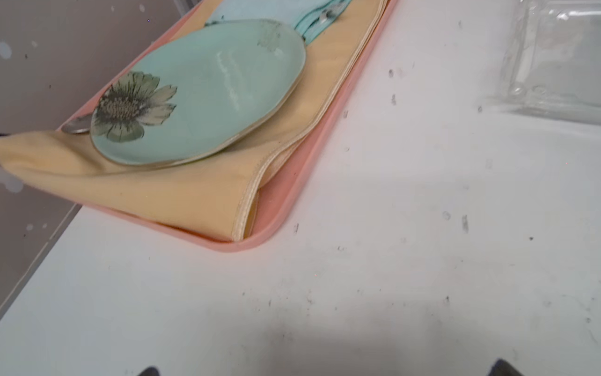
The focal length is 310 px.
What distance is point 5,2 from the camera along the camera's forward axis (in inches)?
11.61

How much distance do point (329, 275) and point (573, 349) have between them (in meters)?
0.113

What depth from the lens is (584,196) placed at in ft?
0.538

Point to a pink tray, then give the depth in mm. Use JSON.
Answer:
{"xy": [260, 238], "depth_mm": 193}

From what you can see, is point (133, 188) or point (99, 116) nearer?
point (133, 188)

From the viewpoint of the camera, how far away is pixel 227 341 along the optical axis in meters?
0.166

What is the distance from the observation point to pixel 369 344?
14.7cm

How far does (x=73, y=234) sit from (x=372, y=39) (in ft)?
0.980

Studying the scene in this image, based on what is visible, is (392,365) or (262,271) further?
(262,271)

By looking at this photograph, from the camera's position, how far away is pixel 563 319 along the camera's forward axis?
0.132 meters

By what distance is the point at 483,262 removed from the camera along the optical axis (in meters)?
0.157

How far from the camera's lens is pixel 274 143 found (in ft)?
0.728

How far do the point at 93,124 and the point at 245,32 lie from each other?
0.164 metres

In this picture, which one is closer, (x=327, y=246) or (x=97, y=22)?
(x=327, y=246)

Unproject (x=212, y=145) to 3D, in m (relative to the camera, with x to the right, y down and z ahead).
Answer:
(-0.062, -0.028, 0.233)

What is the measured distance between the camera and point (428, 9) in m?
0.326

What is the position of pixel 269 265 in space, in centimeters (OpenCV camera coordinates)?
(-1.8, 4.4, 18.8)

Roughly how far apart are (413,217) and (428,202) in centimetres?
1.4
